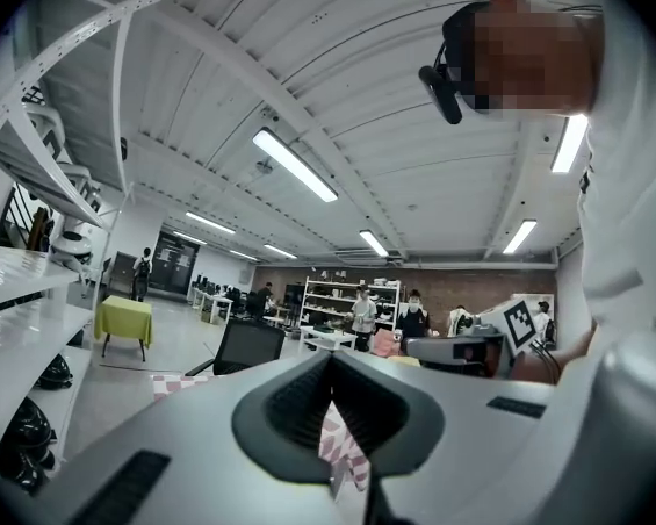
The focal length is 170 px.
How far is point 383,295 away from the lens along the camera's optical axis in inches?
173.82

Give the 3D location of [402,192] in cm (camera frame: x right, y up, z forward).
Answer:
(107.9, 102.4, 236.0)

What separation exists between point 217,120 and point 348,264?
14.571ft

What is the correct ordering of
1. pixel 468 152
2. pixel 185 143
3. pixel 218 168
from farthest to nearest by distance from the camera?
pixel 218 168
pixel 185 143
pixel 468 152

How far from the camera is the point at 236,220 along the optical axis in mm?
4344

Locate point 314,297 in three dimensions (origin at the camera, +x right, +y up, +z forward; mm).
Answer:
(-414, -1059, 5159)

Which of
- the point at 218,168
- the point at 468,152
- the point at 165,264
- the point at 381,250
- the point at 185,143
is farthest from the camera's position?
the point at 165,264

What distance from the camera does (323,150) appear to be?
66.01 inches

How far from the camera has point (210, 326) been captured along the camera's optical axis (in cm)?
395.5

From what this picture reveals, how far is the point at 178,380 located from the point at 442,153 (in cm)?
275.2

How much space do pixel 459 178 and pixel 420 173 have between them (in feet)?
1.65

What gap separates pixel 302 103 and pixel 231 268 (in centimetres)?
537.8

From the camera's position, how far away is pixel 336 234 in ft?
14.09

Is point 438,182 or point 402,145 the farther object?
point 438,182

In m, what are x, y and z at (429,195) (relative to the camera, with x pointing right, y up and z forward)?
(1.467, 0.976, 2.282)

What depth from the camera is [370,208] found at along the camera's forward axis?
260.9 centimetres

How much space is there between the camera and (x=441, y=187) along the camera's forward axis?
2.05m

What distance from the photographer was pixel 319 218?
11.984 ft

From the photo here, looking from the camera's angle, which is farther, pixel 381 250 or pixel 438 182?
pixel 381 250

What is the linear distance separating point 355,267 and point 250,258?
134.07 inches

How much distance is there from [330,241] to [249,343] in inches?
153.36

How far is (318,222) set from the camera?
12.561ft

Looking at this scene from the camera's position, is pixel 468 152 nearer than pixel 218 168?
Yes
